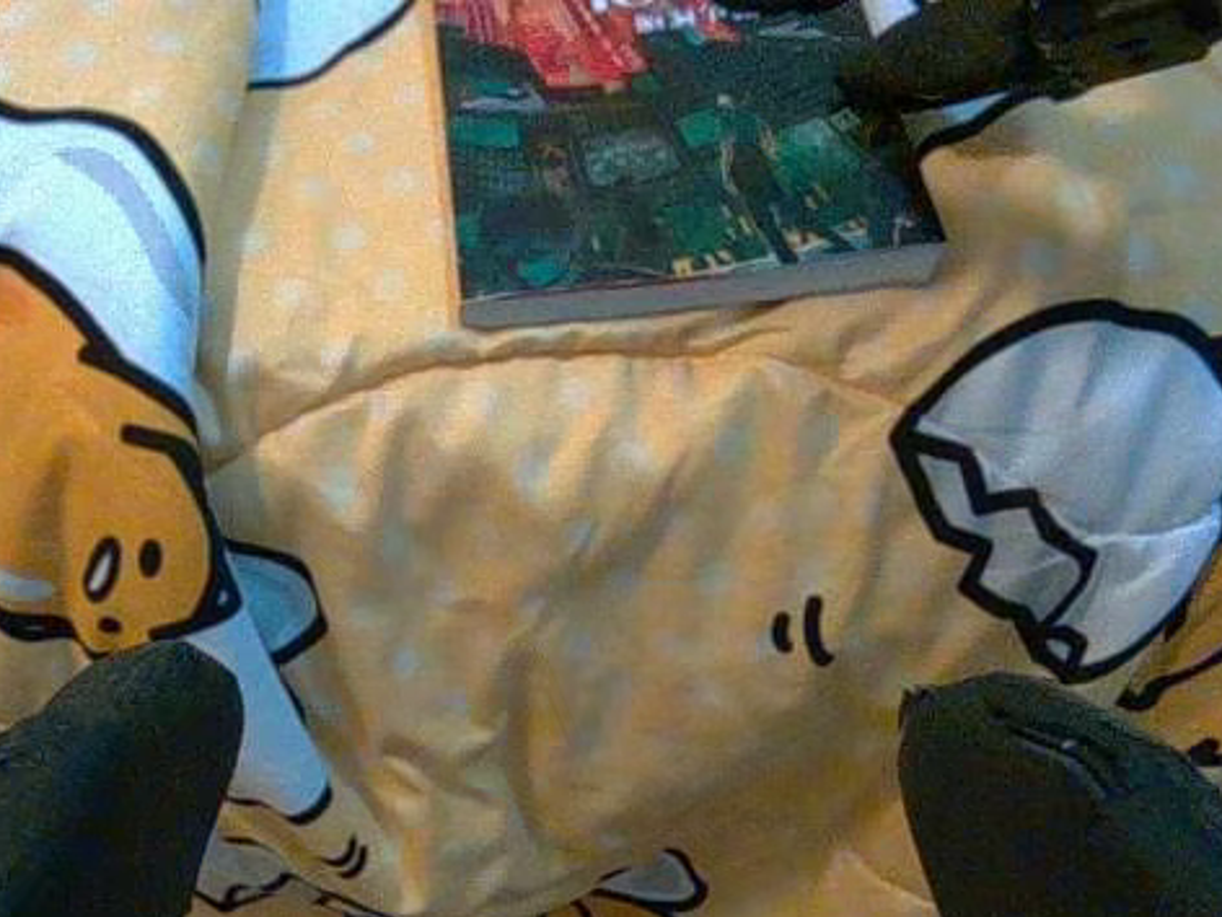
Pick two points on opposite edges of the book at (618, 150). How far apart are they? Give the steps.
True size ~ 14.1 cm
Opposite edges: (452, 165), (901, 126)
Size in the image = sqrt((901 - 452)**2 + (165 - 126)**2) = 451 px
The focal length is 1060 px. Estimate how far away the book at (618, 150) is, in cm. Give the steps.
Distance from the camera = focal length * true size / size in the image = 1060 * 14.1 / 451 = 33.1 cm
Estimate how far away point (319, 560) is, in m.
0.34
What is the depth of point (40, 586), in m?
0.34
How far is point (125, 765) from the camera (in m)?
0.08
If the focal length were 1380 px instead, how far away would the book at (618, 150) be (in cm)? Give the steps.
Distance from the camera = focal length * true size / size in the image = 1380 * 14.1 / 451 = 43.1 cm
